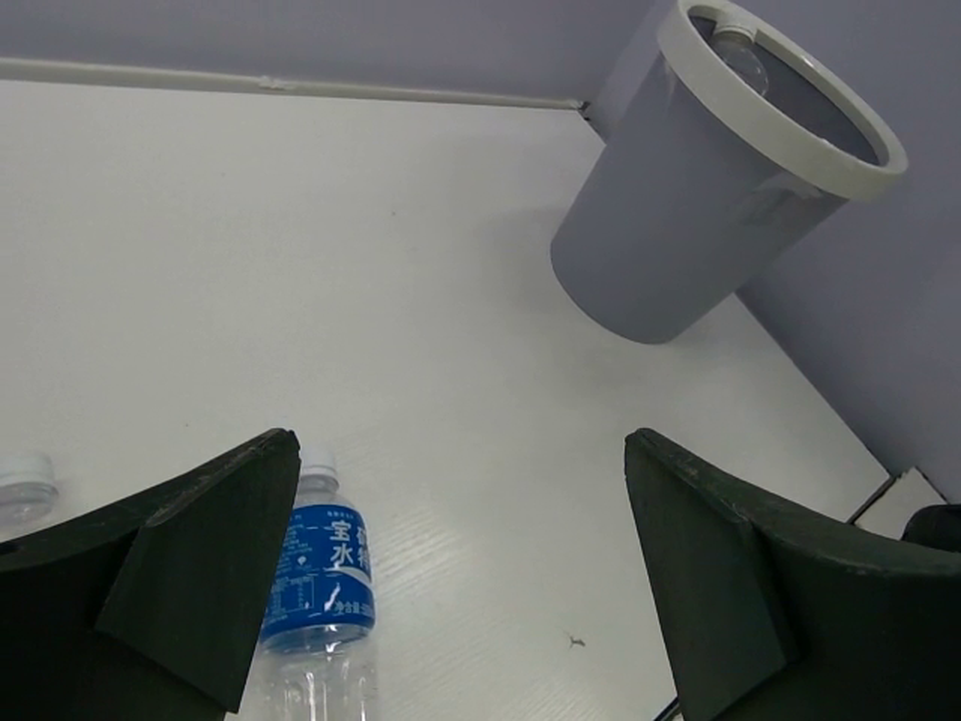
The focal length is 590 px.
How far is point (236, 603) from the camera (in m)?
0.11
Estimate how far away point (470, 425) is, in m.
0.49
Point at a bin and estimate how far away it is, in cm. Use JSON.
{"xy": [715, 173], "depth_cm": 48.8}
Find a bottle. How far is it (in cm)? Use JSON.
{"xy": [319, 676], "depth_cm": 34.3}
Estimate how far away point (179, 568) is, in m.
0.09
